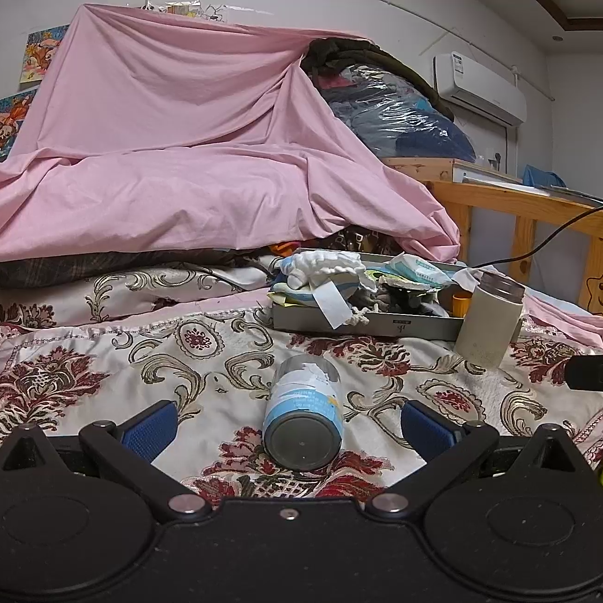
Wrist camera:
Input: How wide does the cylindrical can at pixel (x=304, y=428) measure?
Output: about 6 centimetres
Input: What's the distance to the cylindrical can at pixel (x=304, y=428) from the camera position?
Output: about 23 centimetres
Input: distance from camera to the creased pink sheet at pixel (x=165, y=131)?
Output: about 111 centimetres
